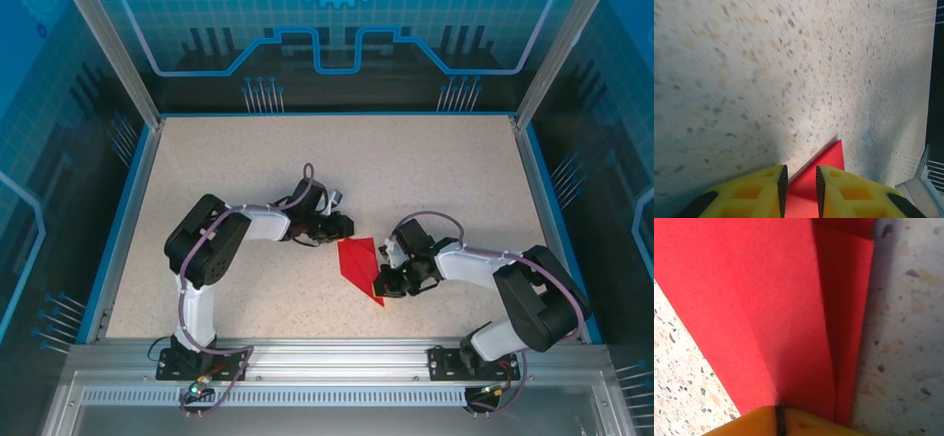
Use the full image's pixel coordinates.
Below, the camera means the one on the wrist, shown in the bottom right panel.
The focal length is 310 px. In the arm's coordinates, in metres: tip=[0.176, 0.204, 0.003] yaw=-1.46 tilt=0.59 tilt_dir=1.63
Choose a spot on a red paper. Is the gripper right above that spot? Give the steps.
Red paper: pixel (747, 235)
Where the gripper would land: (785, 422)
Offset right in the picture ≈ -0.007 m
Offset up in the picture ≈ 0.056 m
Picture right, in the arm's axes = (cos(yaw), sin(yaw)) = (cos(-1.46), sin(-1.46)) = (0.111, -0.994)
Picture up, in the arm's axes = (-sin(yaw), cos(yaw)) = (0.994, 0.111)
Move = offset right × picture right + offset up × picture up = -0.007 × (0.111, -0.994) + 0.056 × (0.994, 0.111) = (0.055, 0.013) m
New position = tip + move = (0.176, 0.204) + (0.055, 0.013) = (0.231, 0.217) m
Distance to move = √(0.055² + 0.013²) = 0.057 m
Lined up (within 0.02 m)? 0.057 ≥ 0.02, so no
